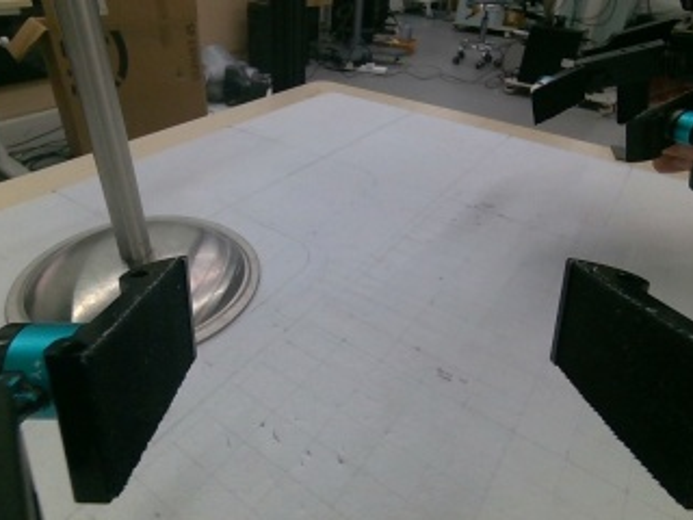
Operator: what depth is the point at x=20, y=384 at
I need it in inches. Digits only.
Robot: 2.7
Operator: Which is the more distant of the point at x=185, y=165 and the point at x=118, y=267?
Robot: point at x=185, y=165
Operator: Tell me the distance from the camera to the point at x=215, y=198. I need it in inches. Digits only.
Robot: 15.2
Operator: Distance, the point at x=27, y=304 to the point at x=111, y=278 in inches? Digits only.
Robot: 1.8
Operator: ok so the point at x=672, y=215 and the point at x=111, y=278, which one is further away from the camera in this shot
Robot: point at x=672, y=215
